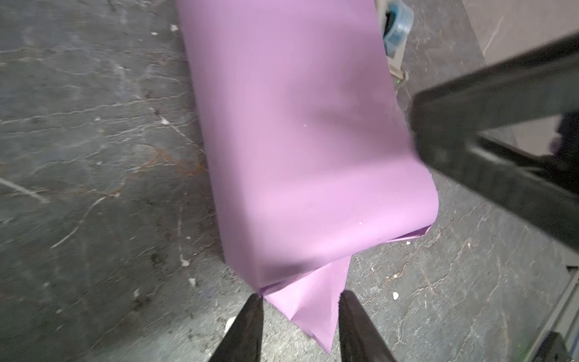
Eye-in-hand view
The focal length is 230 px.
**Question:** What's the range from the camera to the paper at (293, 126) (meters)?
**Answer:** 0.120 meters

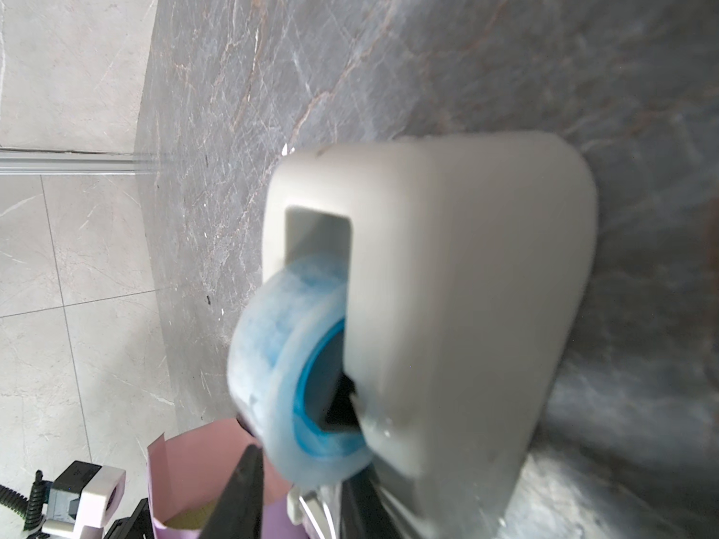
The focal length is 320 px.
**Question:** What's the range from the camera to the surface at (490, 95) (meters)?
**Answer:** 0.086 meters

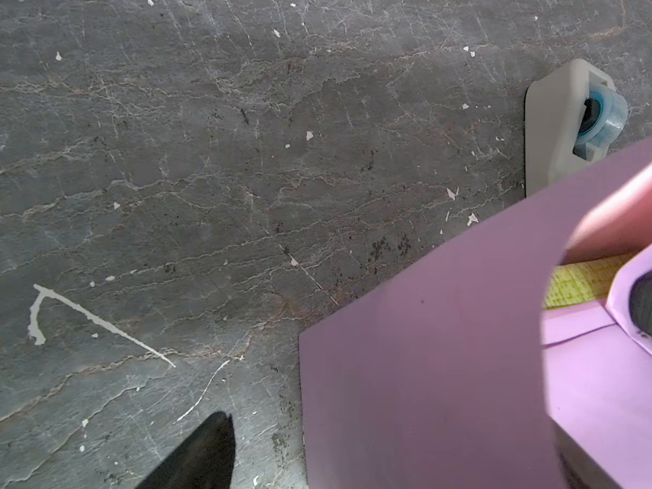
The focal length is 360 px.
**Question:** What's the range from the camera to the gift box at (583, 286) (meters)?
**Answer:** 0.112 meters

